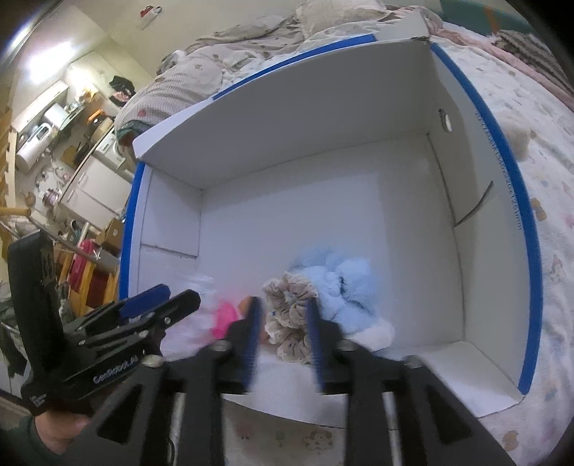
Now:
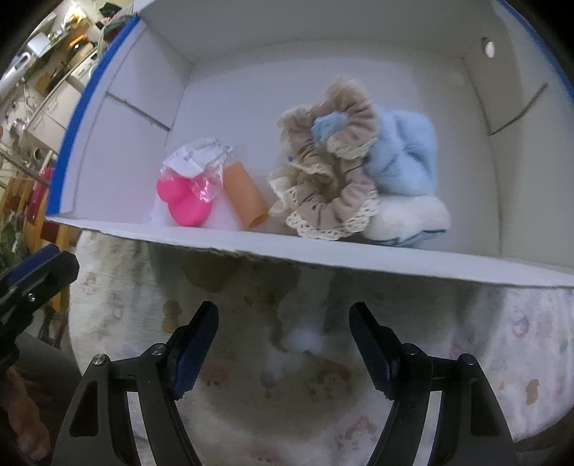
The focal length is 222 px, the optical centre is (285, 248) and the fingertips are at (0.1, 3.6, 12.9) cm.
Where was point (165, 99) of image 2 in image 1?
[186, 232]
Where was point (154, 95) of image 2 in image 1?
[177, 232]
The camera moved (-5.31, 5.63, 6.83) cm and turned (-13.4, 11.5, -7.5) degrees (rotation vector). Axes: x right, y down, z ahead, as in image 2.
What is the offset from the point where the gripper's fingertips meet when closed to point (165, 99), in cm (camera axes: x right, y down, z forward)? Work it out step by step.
Same point in image 1: (186, 232)
Lens distortion: too large to triangulate
Depth by eye ≈ 17.3 cm
Right of the camera ≈ -13.0 cm
Down from the camera ≈ -16.3 cm
Offset = (right, down, depth) - fingertips = (-13.0, -16.3, 17.3) - (0.1, 3.6, 12.9) = (-13.1, -19.9, 4.4) cm
Between the fingers? no
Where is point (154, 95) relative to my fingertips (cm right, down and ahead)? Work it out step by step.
Same point in image 1: (177, 232)
Lens distortion: too large to triangulate
Depth by eye ≈ 15.7 cm
Right of the camera ≈ -13.5 cm
Down from the camera ≈ -15.9 cm
Offset = (right, down, depth) - fingertips = (-13.5, -15.9, 15.7) - (0.1, 3.6, 12.9) = (-13.6, -19.5, 2.8) cm
Between the fingers? no
